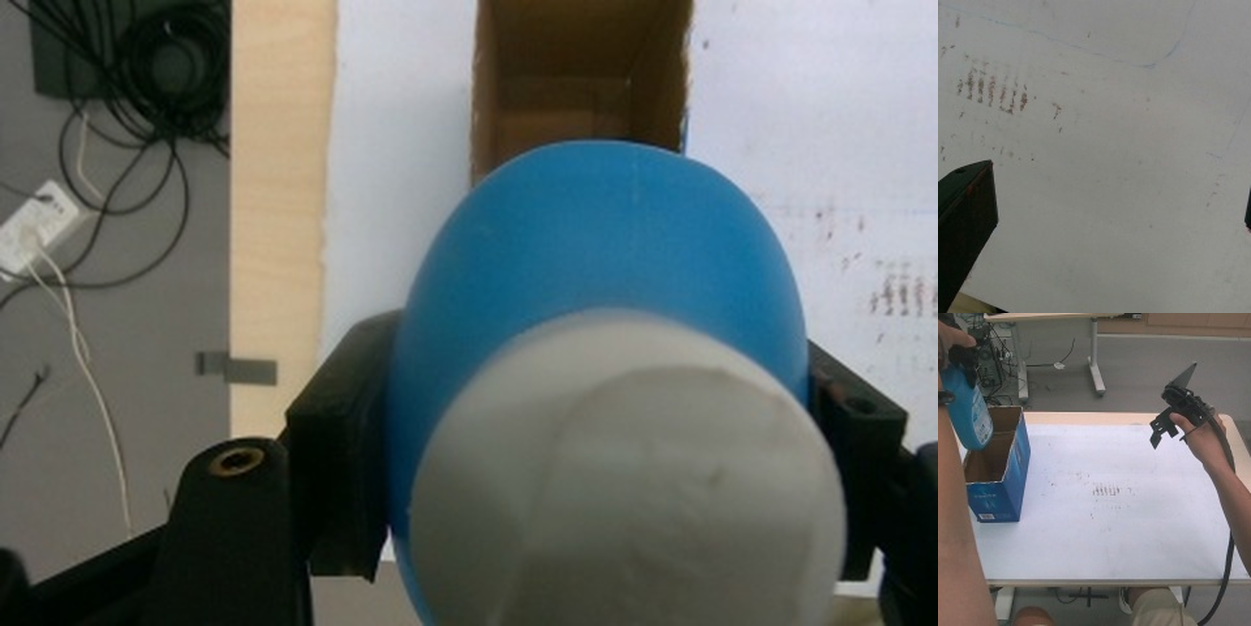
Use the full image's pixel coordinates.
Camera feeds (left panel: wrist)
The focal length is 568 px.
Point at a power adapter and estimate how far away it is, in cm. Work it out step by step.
Pixel: (29, 232)
Opposite edges: (15, 211), (52, 248)
Size in pixels = sqrt((52 - 15)^2 + (248 - 211)^2) = 52 px
Physical size ≈ 10.0 cm
Distance = focal length * physical size / size in pixels = 568 * 10.0 / 52 = 109.2 cm
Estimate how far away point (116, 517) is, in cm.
118.5
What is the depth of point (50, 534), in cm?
119.5
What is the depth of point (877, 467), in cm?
7.6
